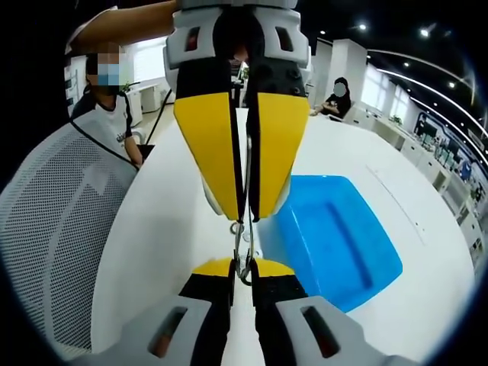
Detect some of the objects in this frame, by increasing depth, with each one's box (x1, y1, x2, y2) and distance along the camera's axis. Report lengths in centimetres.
1. blue plastic tray: [276, 176, 403, 312], 17.2 cm
2. white cabinet: [127, 91, 143, 127], 231.9 cm
3. white cabinet: [344, 105, 375, 130], 308.1 cm
4. white cabinet: [141, 85, 162, 113], 309.3 cm

